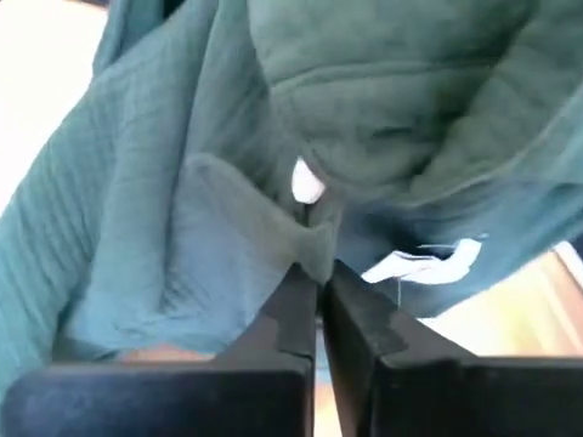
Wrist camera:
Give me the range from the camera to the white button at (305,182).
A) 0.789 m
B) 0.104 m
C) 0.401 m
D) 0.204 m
B) 0.104 m
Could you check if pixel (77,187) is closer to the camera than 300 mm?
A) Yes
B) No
A) Yes
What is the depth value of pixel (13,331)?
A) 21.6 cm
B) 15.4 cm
B) 15.4 cm
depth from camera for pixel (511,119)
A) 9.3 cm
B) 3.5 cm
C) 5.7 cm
A) 9.3 cm
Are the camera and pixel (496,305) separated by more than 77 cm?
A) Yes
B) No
B) No
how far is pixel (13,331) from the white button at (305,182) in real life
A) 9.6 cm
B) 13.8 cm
B) 13.8 cm
